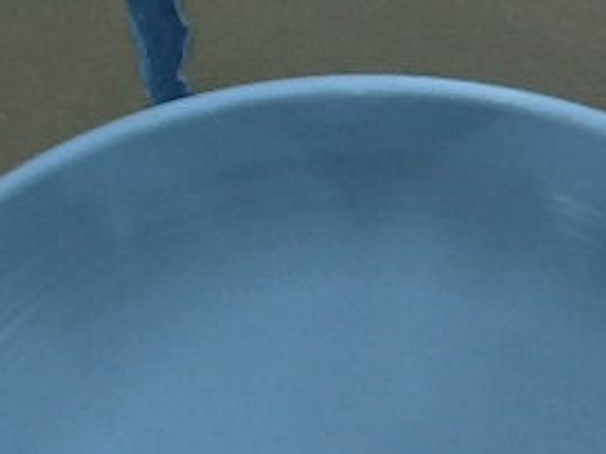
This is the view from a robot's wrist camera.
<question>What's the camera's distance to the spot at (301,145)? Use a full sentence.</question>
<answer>The distance between the camera and the spot at (301,145) comes out to 151mm.</answer>
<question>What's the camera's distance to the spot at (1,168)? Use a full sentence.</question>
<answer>The distance between the camera and the spot at (1,168) comes out to 174mm.</answer>
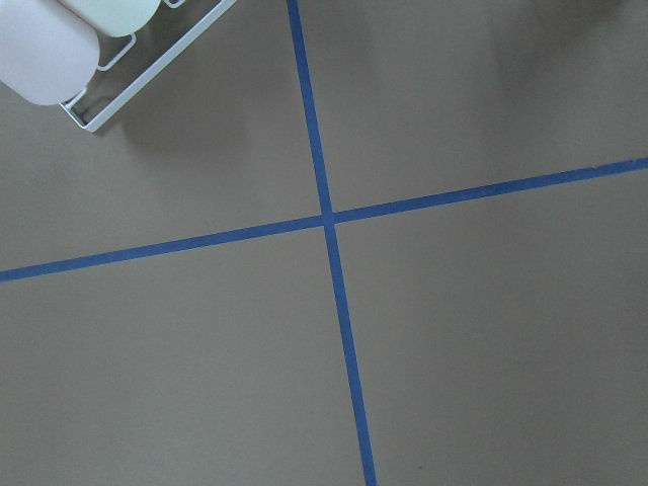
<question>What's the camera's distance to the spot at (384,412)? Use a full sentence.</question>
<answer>The distance between the camera and the spot at (384,412) comes out to 413mm.</answer>
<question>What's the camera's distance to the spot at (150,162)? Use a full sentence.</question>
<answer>The distance between the camera and the spot at (150,162) comes out to 436mm.</answer>
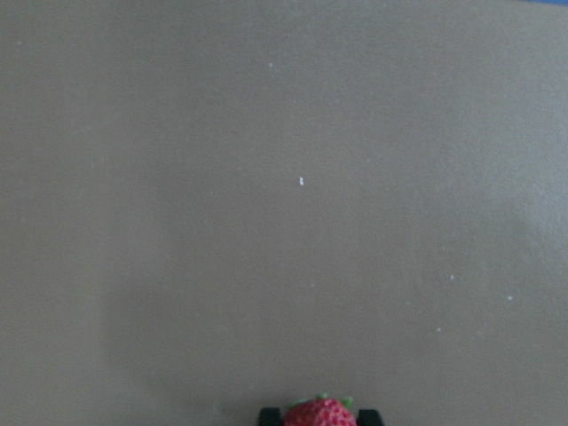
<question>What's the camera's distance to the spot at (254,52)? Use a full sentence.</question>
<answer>The distance between the camera and the spot at (254,52) comes out to 152mm.</answer>
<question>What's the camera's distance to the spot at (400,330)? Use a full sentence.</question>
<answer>The distance between the camera and the spot at (400,330) comes out to 154mm.</answer>
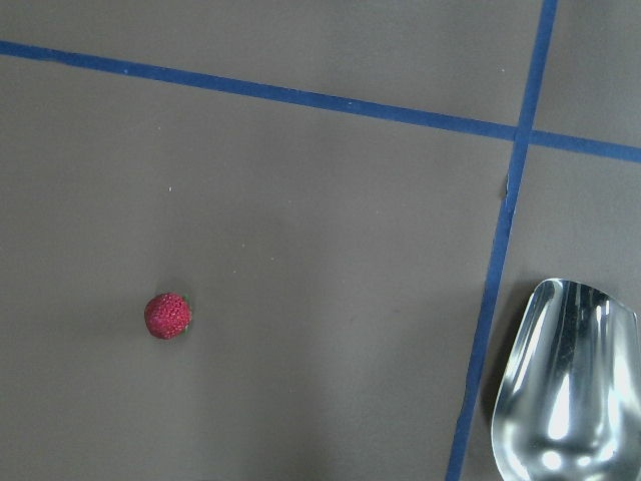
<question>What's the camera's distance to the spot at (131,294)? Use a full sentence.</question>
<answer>The distance between the camera and the spot at (131,294) comes out to 340mm.</answer>
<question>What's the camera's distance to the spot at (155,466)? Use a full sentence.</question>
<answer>The distance between the camera and the spot at (155,466) comes out to 344mm.</answer>
